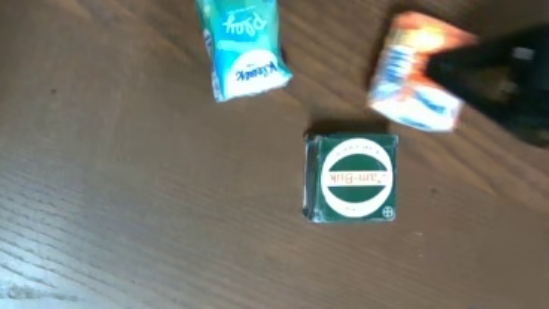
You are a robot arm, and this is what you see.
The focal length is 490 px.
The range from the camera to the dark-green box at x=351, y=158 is 34.1 cm.
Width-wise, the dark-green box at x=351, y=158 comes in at 6.6 cm.
